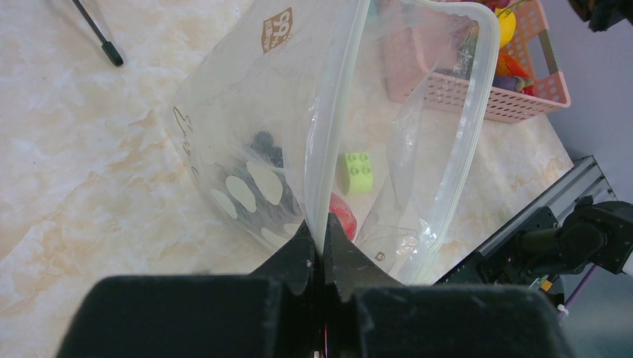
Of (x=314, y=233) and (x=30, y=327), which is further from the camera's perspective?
(x=30, y=327)

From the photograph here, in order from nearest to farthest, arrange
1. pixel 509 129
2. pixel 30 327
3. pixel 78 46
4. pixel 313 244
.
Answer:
pixel 313 244, pixel 30 327, pixel 78 46, pixel 509 129

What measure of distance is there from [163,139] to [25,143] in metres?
0.107

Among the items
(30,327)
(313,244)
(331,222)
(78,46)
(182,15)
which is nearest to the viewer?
(313,244)

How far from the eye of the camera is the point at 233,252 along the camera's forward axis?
31.7 centimetres

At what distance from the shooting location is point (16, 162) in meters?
0.266

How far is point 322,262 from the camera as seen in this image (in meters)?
0.091

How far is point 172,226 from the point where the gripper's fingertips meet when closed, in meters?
0.208

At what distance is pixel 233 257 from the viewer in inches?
12.42

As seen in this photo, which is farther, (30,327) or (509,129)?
(509,129)

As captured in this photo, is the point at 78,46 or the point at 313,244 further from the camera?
the point at 78,46

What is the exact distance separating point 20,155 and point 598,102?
0.834m

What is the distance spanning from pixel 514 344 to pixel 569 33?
2.464 ft

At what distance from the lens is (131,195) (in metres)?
0.294

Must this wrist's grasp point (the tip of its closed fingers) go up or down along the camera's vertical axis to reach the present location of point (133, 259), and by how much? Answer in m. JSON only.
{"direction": "down", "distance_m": 0.051}

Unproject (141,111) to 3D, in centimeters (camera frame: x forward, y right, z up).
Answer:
(31.6, -17.8, 6.7)

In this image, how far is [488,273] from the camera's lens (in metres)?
0.433

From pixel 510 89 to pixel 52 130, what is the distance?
1.865 ft

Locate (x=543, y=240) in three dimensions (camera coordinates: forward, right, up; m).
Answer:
(0.425, 0.296, -0.082)

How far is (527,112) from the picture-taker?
51.0cm

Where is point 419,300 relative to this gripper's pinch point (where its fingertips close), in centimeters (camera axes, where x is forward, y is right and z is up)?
(-11.6, 1.0, 0.7)

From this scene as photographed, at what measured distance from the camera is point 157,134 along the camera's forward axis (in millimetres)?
317

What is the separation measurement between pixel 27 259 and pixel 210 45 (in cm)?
26.5

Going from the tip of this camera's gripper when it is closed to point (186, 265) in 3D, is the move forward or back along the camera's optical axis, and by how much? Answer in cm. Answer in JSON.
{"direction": "forward", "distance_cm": 14.8}

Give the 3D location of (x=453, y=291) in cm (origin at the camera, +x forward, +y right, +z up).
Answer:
(3.3, 1.4, -1.2)

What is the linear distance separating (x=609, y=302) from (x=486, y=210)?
28.6cm

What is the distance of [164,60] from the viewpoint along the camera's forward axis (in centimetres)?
33.9
